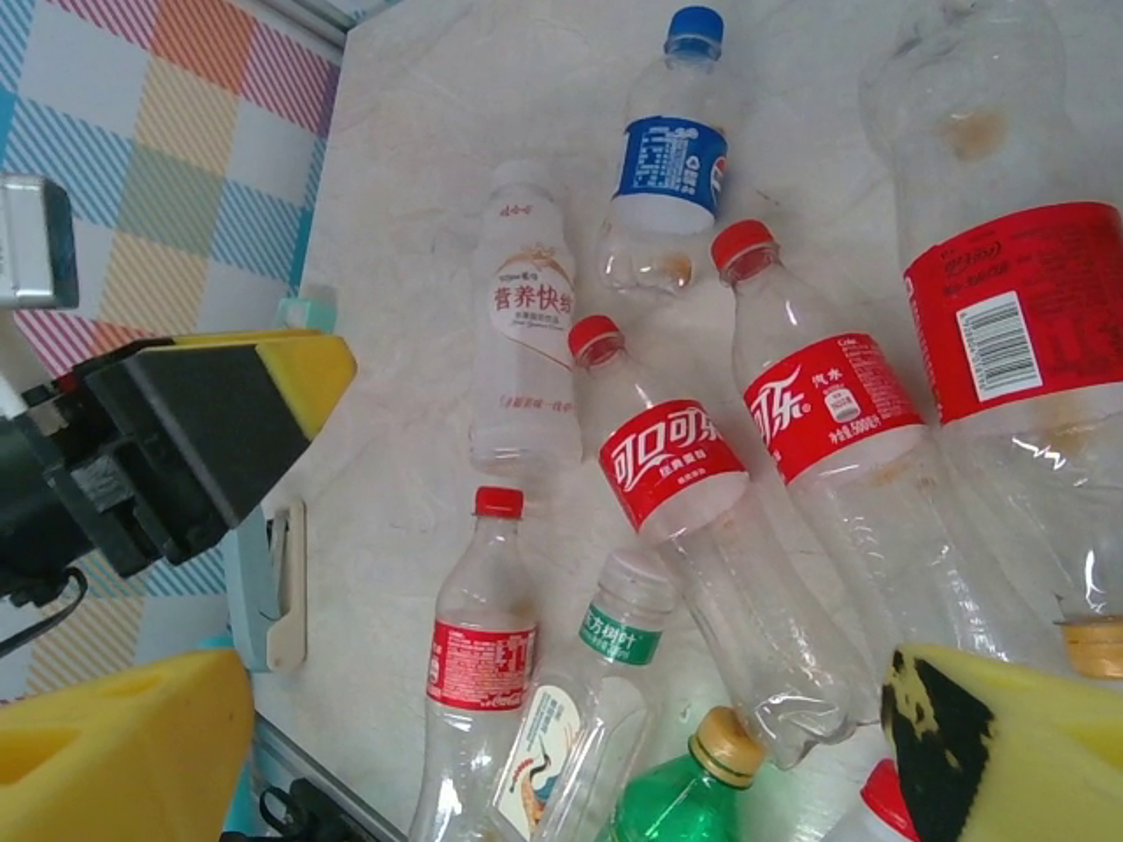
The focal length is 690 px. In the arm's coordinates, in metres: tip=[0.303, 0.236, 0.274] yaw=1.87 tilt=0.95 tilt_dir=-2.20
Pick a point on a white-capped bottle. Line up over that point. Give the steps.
White-capped bottle: pixel (523, 421)
Going straight down, the gripper lands at: (963, 624)
Offset right in the image ~ -0.198 m
Offset up in the image ~ 0.110 m
Image right, in the arm's axes = (cos(yaw), sin(yaw)) = (cos(1.87), sin(1.87)) = (-0.295, 0.956)
Image up, in the arm's axes = (-sin(yaw), cos(yaw)) = (-0.956, -0.295)
Move = offset right * image right + offset up * image up = -0.198 * (-0.295, 0.956) + 0.110 * (-0.956, -0.295) = (-0.047, -0.222) m
Target = tip + move = (0.303, 0.236) + (-0.047, -0.222) = (0.256, 0.014) m
Distance to move = sqrt((-0.047)**2 + (-0.222)**2) = 0.227 m
Lined up to begin with (within 0.02 m)? 0.227 >= 0.02, so no
